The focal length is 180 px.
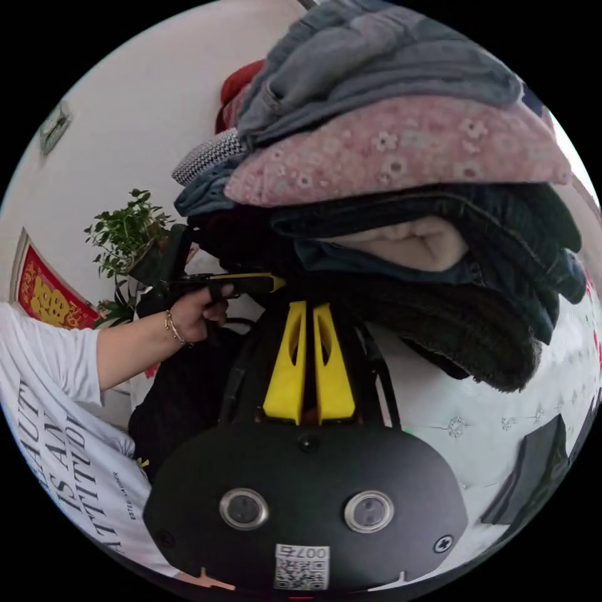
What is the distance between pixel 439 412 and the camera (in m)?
0.188

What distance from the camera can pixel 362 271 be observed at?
24.1 centimetres

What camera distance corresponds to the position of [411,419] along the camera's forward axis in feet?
0.652

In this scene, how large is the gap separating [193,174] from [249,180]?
251 mm

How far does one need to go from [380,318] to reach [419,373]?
11.6 cm

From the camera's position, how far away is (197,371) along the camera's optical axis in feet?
1.012

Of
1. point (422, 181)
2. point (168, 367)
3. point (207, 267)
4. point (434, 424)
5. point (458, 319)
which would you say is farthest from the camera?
point (207, 267)

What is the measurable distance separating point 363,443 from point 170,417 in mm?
419

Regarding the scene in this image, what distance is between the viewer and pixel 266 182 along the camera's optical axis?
136 millimetres

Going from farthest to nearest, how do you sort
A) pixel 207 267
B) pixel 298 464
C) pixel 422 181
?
pixel 207 267 → pixel 422 181 → pixel 298 464

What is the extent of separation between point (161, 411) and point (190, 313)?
27.9 cm

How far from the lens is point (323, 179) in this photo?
10.3 centimetres

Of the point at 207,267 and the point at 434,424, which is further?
the point at 207,267

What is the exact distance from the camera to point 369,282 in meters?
0.234

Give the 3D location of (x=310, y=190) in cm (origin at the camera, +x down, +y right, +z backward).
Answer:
(-8.8, 0.6, -11.7)

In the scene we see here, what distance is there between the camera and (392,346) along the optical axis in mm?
268

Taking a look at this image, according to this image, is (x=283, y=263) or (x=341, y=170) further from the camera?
(x=283, y=263)

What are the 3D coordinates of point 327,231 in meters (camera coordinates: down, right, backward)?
(-0.084, 0.028, -0.184)

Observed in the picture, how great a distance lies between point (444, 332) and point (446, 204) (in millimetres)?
143

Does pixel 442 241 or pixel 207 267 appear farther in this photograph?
pixel 207 267

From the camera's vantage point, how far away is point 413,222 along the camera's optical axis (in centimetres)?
11.2

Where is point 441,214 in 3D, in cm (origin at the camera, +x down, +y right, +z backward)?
(-6.0, 9.0, -8.3)

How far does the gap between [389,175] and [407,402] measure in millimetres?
280
